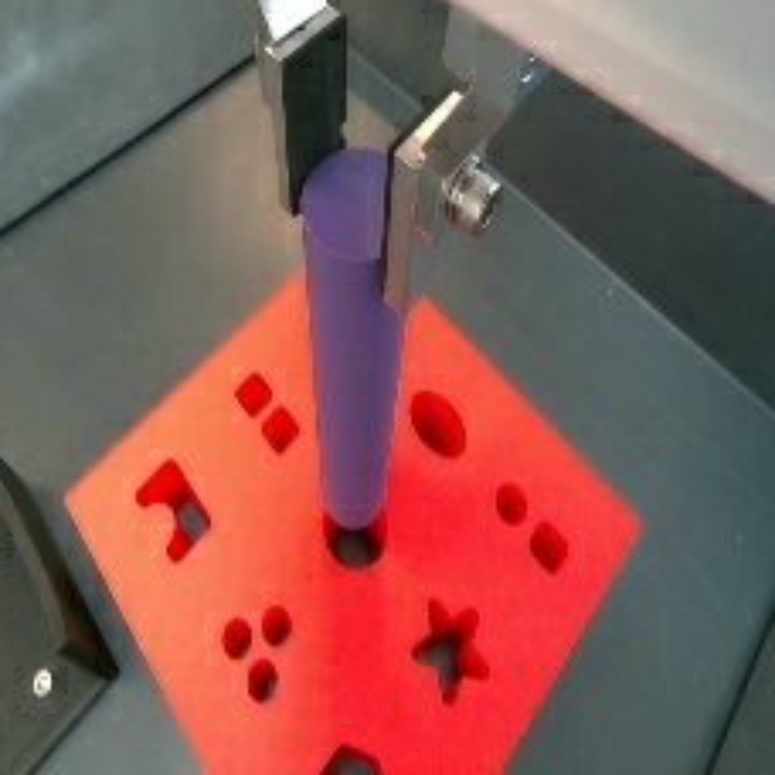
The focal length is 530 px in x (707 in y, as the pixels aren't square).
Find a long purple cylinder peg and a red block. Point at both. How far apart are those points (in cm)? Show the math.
Long purple cylinder peg: pixel (355, 334), depth: about 15.9 cm
Red block: pixel (236, 603), depth: about 27.2 cm
Gap across the image: about 11.7 cm
Depth gap = 27.2 - 15.9 = 11.3 cm
Total distance = sqrt(gap across the image^2 + depth gap^2) = sqrt(11.7^2 + 11.3^2) = 16.3 cm
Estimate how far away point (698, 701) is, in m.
0.298
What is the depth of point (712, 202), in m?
0.353
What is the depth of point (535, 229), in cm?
44.4
